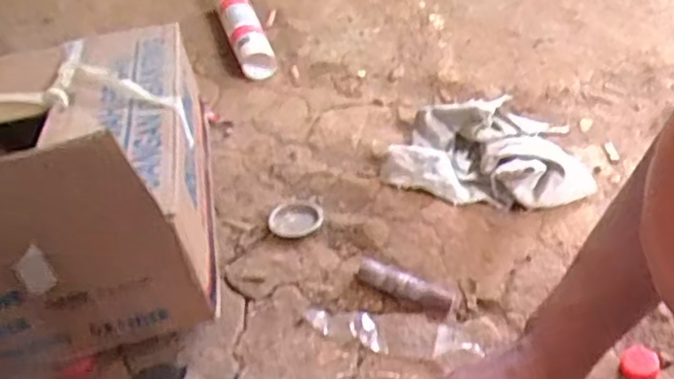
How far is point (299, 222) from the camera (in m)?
0.703
